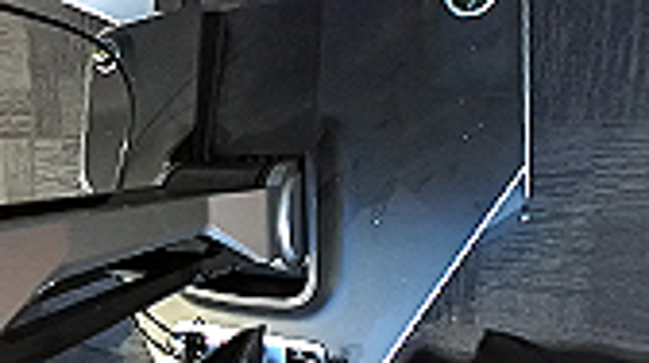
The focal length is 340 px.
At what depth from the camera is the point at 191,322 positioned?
46.6 cm

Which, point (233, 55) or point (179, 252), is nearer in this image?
point (179, 252)

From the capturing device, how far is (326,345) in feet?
1.347

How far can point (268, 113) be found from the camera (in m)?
0.483

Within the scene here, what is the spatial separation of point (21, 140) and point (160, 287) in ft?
3.829

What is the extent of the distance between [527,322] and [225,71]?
2.253 ft

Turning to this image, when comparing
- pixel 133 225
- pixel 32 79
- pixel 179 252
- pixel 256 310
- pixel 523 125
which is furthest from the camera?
pixel 32 79

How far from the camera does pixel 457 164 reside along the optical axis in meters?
0.370

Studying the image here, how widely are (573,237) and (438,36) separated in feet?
1.492

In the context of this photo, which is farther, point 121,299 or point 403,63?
point 403,63

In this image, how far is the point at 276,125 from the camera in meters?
0.477

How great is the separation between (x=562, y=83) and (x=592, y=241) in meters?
0.278

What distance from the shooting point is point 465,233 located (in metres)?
0.363

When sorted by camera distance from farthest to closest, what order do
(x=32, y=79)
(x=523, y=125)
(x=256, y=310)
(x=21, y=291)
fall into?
1. (x=32, y=79)
2. (x=256, y=310)
3. (x=523, y=125)
4. (x=21, y=291)

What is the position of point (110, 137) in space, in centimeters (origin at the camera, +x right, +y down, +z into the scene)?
(-33.3, -7.7, 54.6)

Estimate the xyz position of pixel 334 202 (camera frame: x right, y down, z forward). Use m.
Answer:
(0.023, 0.022, 0.412)

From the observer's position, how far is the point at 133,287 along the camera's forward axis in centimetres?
22.0

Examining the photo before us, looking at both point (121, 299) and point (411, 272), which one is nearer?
point (121, 299)

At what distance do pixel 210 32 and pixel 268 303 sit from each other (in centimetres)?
40.4

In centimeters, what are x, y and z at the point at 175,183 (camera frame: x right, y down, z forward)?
(-16.2, -0.1, 39.1)

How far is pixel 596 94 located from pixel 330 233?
20.69 inches

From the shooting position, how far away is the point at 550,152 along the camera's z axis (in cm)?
59.1

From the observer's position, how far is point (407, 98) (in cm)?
39.2
